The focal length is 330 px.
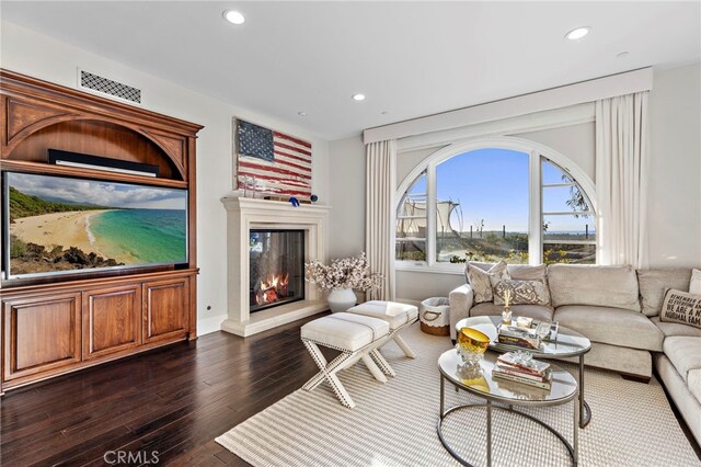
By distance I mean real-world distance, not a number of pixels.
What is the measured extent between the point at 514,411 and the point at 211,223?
3.65 meters

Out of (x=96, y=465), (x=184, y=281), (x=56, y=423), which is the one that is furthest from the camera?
(x=184, y=281)

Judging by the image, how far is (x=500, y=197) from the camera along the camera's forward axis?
4508mm

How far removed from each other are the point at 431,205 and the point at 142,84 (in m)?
3.91

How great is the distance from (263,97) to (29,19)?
2047 millimetres

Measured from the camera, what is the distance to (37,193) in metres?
2.67

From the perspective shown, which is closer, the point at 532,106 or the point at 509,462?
the point at 509,462

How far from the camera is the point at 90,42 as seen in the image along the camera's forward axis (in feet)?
9.37

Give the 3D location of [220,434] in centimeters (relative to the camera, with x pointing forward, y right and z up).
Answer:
(203, -81, -125)

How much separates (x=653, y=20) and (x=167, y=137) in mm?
4530

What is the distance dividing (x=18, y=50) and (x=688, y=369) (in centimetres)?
541

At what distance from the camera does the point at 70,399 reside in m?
2.42

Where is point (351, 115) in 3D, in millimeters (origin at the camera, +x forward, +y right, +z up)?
(4625, 8, 1672)

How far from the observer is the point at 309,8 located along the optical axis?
2.40 meters

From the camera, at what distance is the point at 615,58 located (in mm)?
3139

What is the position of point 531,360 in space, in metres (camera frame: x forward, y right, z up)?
(2.03, 1.13, -0.79)

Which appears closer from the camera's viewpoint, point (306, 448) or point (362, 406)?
point (306, 448)

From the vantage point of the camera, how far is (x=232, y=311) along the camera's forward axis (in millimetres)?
4172

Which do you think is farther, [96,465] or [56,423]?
[56,423]

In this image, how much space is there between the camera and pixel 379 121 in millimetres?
4883

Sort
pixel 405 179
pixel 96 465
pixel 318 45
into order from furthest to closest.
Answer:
pixel 405 179 > pixel 318 45 > pixel 96 465

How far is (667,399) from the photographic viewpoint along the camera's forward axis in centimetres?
241

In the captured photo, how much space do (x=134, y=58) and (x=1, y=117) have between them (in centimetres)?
117
